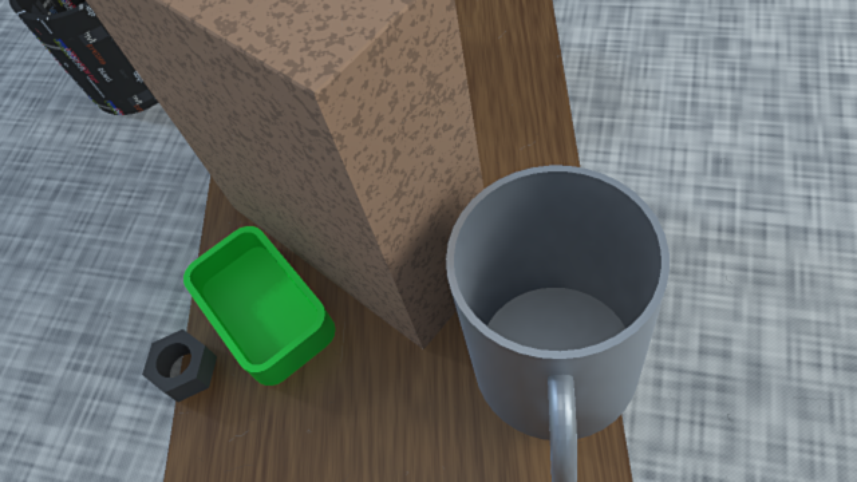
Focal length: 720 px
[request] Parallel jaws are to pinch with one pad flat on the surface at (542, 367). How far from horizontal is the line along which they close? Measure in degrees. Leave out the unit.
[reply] 0
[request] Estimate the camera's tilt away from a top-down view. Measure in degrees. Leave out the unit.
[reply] 31
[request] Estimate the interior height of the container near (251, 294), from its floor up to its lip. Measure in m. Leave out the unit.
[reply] 0.018
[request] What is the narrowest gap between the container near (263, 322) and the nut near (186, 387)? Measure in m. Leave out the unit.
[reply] 0.010
